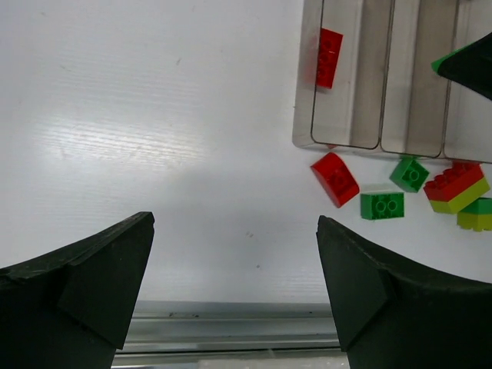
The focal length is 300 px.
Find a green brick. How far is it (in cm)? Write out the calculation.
Location: (387, 205)
Opposite edges: (361, 207), (403, 205)
Size in the image = sqrt((403 - 361)^2 + (207 - 205)^2) = 42 px
Actual size: about 5.3 cm
Depth = focal length * actual size / size in the image = 300 * 5.3 / 42 = 37.9 cm
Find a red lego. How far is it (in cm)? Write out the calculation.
Location: (330, 169)
Opposite edges: (322, 158), (349, 199)
Size in the image = sqrt((349 - 322)^2 + (199 - 158)^2) = 49 px
Actual size: about 5.8 cm
Depth = focal length * actual size / size in the image = 300 * 5.8 / 49 = 35.5 cm
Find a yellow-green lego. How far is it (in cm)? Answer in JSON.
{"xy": [453, 207], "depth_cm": 37.4}
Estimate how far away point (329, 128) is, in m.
0.369
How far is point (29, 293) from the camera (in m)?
0.065
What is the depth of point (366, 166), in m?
0.382
